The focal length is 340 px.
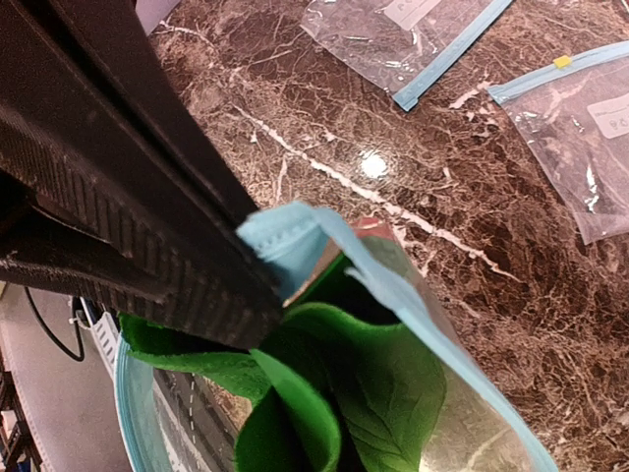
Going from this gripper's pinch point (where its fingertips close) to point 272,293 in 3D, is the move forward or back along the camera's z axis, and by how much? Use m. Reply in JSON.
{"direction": "back", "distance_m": 0.051}

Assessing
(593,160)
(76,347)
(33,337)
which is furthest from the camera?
(33,337)

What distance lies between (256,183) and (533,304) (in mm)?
228

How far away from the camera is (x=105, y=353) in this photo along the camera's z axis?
0.33 metres

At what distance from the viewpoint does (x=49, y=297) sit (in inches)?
15.88

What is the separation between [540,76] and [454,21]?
0.279 ft

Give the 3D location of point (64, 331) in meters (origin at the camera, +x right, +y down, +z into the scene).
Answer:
(-0.337, 0.133, 0.374)

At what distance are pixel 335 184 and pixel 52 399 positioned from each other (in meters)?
0.53

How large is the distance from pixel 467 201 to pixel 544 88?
4.36 inches

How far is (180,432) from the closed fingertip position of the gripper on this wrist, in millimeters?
253

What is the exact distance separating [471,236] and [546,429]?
14.6 centimetres

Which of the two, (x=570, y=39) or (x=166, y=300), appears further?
(x=570, y=39)

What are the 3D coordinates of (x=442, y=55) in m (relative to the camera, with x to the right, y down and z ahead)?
(0.108, -0.142, 0.223)

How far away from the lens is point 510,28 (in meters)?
0.20

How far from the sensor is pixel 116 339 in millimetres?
320

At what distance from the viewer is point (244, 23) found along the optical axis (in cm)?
32.0

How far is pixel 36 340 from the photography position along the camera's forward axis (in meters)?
0.41

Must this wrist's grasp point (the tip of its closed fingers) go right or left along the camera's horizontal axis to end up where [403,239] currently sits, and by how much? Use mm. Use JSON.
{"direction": "right", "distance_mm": 66}

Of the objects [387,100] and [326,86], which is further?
[326,86]

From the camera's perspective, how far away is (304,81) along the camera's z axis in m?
0.27

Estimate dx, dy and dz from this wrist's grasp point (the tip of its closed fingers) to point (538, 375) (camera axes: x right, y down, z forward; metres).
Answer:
(0.151, 0.038, 0.076)

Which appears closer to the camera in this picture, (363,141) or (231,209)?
(231,209)

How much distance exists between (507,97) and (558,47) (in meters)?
0.08

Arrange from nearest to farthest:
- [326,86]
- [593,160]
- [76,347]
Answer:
[593,160] < [326,86] < [76,347]

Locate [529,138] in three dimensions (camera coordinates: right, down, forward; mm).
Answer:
(155, -68, 191)

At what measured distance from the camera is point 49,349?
1.285 feet

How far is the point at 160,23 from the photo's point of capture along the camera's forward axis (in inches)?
15.65
